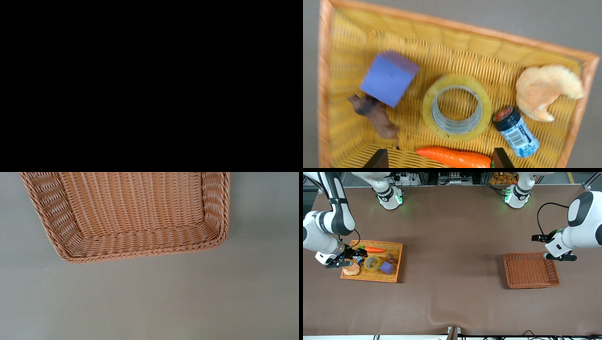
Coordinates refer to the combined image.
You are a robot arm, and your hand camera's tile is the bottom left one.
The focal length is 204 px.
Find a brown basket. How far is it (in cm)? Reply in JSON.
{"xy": [140, 242], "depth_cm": 42.3}
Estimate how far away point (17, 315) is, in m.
0.585
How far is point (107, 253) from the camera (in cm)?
42.0
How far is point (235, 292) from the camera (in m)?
0.526
